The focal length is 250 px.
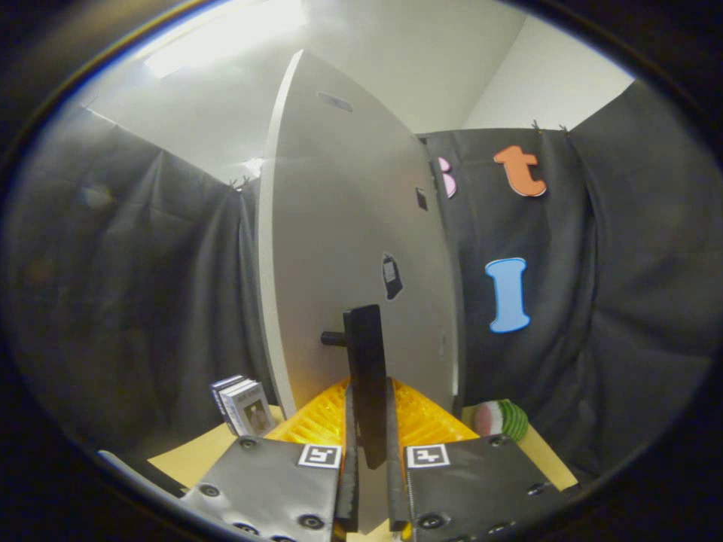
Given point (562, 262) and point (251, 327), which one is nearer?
point (562, 262)

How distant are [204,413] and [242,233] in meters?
0.95

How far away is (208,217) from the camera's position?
3.172 ft

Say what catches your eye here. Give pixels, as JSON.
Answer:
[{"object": "white shoe cabinet door", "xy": [342, 249]}, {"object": "tan table", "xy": [190, 455]}]

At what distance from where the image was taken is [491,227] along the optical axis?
0.82 metres

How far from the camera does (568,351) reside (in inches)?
27.51

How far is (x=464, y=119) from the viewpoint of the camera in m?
1.66

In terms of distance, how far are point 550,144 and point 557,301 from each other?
800 millimetres

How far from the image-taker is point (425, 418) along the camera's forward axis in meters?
0.09

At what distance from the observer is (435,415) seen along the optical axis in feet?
0.30

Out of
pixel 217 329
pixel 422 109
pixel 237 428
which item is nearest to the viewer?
pixel 237 428

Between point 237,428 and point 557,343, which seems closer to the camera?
point 237,428

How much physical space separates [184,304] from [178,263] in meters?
0.19

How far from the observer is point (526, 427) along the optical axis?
18.89 inches

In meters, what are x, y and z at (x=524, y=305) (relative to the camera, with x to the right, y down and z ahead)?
(0.615, 0.144, 0.780)

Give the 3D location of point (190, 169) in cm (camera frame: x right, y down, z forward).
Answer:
(-80.1, -54.3, 84.3)

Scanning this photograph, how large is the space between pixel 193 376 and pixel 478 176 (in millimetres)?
1449

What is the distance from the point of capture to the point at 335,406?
10.4 centimetres
